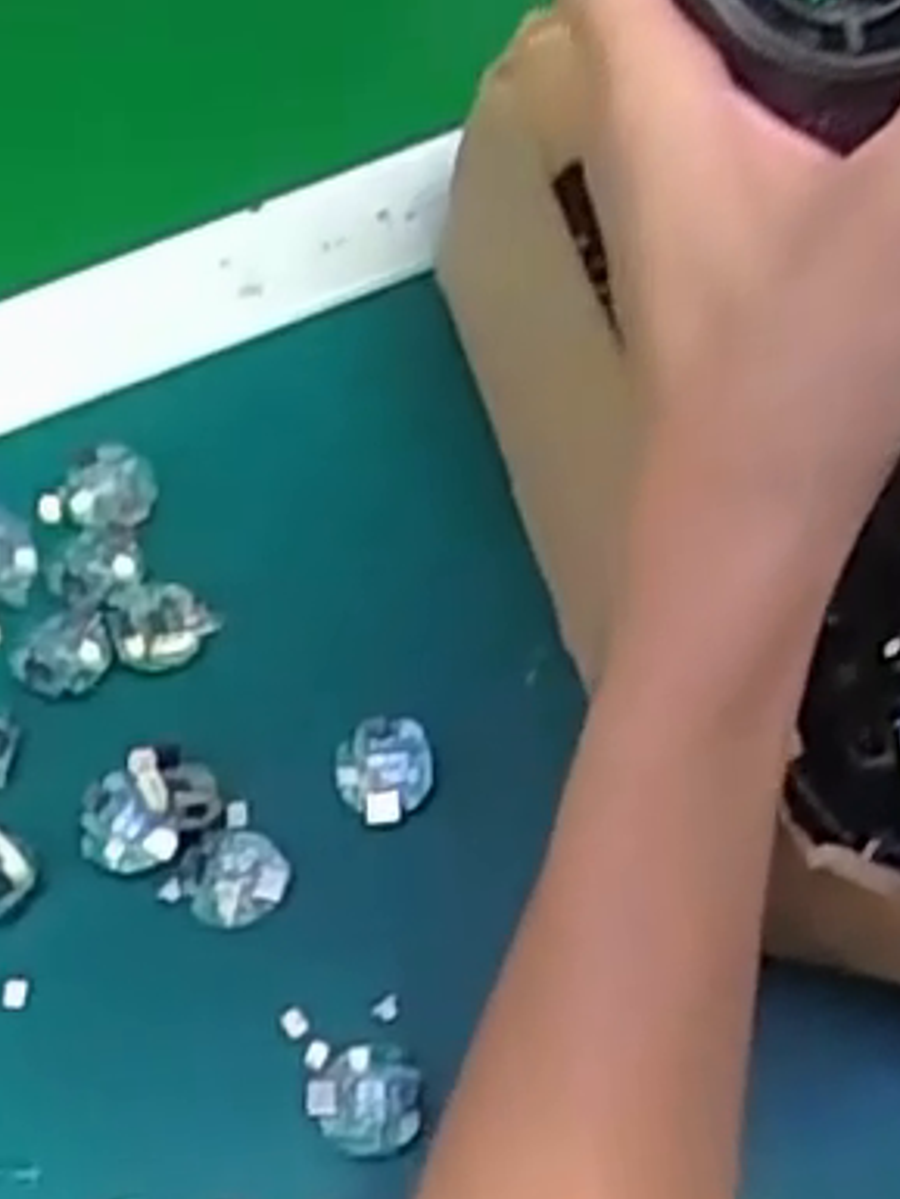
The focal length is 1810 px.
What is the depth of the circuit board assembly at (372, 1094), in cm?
39.2
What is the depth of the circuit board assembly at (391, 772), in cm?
42.4
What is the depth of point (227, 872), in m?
0.412
